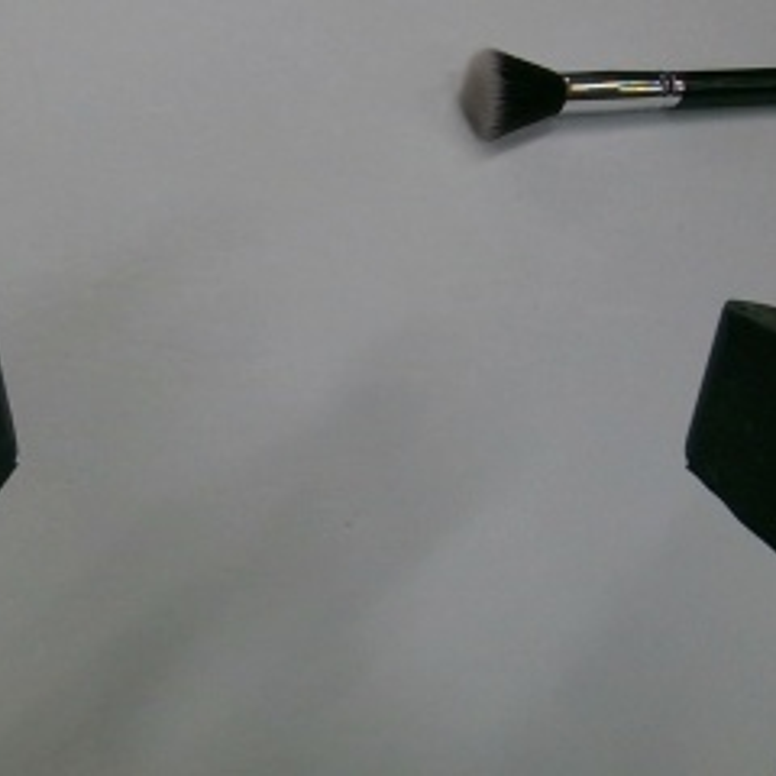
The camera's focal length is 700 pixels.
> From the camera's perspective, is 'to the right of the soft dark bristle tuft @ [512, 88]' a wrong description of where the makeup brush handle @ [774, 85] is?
no
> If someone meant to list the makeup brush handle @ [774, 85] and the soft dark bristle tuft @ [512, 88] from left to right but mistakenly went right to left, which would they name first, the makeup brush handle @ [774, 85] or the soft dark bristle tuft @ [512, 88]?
the makeup brush handle
